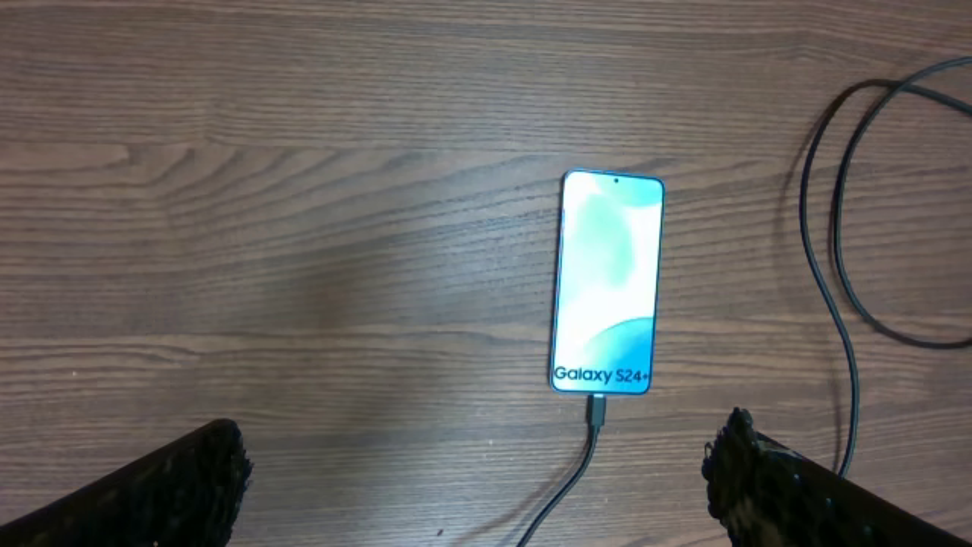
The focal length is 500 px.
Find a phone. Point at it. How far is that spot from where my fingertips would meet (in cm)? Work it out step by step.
Where the fingertips would meet: at (482, 449), depth ~ 9.5 cm
Phone: at (609, 256), depth ~ 35.3 cm
Ahead = object depth - fingertip depth = 35.3 - 9.5 = 25.8 cm
Right of the fingertips ~ 8.8 cm
Down from the fingertips ~ -4.7 cm
Distance = sqrt(ahead**2 + right**2 + down**2) = sqrt(25.8**2 + 8.8**2 + (-4.7)**2) = 27.7 cm
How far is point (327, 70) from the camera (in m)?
0.332
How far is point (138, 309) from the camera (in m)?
0.316
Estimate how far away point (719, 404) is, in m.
0.375
